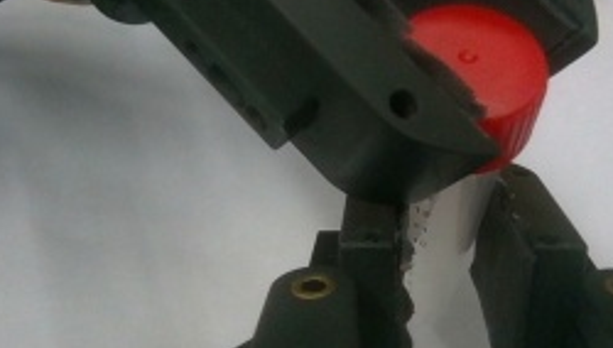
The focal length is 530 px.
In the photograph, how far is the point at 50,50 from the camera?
0.310 metres

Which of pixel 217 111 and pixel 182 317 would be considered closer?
pixel 182 317

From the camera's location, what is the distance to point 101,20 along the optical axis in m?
0.322

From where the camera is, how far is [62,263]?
0.759ft

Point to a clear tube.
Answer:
(454, 219)

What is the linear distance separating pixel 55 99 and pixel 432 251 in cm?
24.9

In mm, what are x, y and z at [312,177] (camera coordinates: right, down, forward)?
(4, 2, 243)

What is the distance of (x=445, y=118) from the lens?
89mm

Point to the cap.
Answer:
[494,67]

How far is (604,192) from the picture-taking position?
22.0 cm

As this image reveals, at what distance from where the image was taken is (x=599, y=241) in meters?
0.207

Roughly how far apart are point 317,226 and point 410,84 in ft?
0.469

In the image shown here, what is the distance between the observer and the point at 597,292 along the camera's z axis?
65mm

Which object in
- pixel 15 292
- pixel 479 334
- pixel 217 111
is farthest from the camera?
pixel 217 111

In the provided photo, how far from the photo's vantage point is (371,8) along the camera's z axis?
0.103 m

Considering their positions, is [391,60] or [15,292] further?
[15,292]

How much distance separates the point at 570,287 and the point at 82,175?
0.232 metres

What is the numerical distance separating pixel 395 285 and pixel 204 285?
0.153 m

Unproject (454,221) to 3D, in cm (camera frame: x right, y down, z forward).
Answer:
(2.6, 0.8, 8.9)
